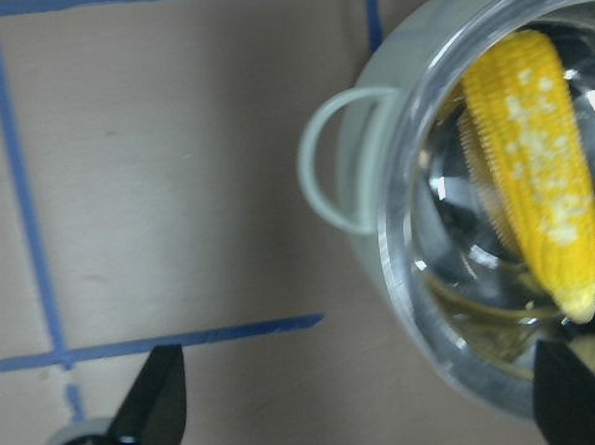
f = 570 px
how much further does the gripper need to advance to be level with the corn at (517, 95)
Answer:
Around 18.2 centimeters forward.
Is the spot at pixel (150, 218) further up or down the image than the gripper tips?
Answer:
The spot at pixel (150, 218) is further up in the image.
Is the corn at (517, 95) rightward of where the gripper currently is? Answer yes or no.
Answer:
yes
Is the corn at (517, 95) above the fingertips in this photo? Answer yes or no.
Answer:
Yes.
